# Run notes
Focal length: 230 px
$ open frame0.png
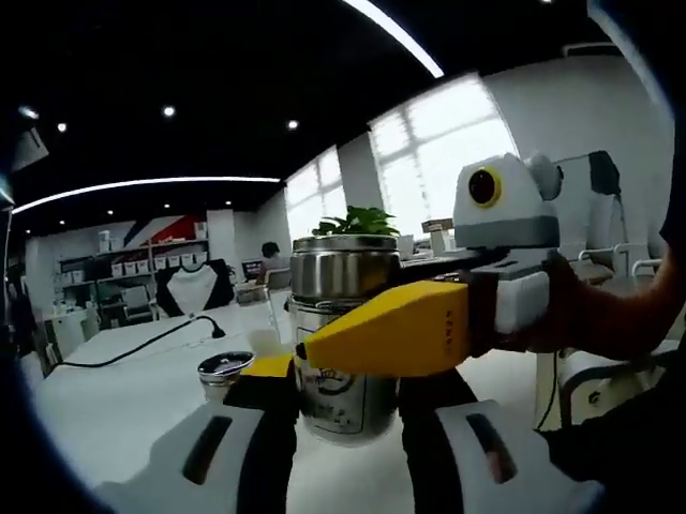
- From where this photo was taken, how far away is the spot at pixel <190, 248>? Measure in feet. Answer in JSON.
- {"value_ft": 13.2}
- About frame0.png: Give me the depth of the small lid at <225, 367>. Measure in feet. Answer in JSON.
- {"value_ft": 0.4}
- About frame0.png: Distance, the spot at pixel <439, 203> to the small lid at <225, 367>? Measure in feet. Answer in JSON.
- {"value_ft": 8.2}
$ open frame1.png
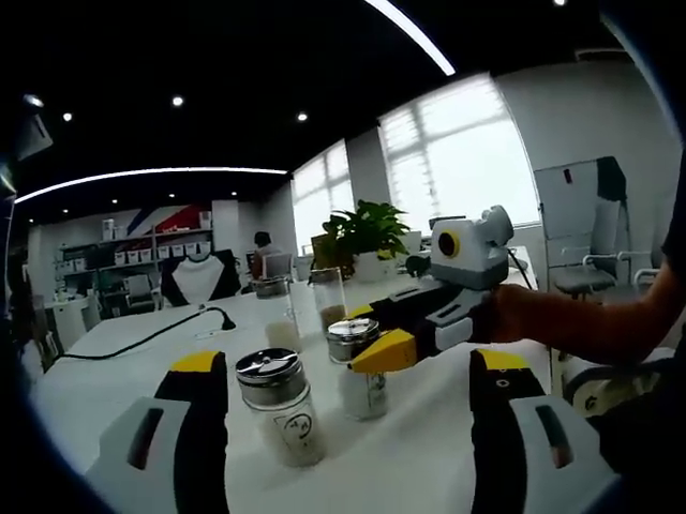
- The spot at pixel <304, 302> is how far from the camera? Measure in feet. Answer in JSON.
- {"value_ft": 2.4}
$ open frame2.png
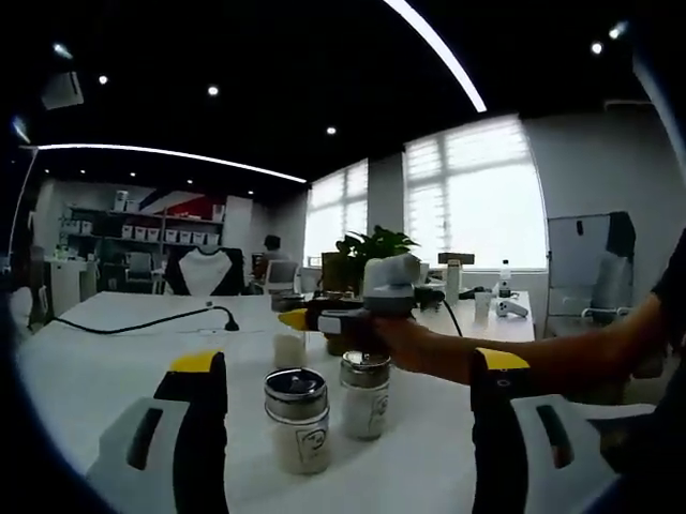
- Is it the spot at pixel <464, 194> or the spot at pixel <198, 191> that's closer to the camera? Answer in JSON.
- {"value": "spot at pixel <464, 194>"}
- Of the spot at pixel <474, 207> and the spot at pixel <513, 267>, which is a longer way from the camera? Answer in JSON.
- {"value": "spot at pixel <474, 207>"}
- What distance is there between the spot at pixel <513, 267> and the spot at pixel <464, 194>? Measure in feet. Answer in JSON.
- {"value_ft": 3.2}
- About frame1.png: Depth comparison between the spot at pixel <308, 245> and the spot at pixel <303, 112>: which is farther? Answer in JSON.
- {"value": "spot at pixel <308, 245>"}
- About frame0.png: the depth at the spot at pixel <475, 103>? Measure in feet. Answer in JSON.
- {"value_ft": 5.7}
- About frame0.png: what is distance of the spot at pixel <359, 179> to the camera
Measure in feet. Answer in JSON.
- {"value_ft": 9.7}
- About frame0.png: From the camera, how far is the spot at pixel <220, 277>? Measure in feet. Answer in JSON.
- {"value_ft": 3.4}
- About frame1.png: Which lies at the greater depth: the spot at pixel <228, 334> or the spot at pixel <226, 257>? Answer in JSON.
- {"value": "spot at pixel <226, 257>"}
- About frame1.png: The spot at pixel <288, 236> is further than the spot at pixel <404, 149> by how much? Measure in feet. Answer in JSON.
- {"value_ft": 6.7}
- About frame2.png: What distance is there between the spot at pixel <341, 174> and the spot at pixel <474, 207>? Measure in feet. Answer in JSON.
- {"value_ft": 8.0}
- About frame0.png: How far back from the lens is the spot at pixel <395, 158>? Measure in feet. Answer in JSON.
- {"value_ft": 8.5}
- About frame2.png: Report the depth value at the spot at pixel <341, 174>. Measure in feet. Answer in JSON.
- {"value_ft": 12.6}
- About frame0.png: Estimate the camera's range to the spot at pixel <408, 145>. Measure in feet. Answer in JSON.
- {"value_ft": 8.0}
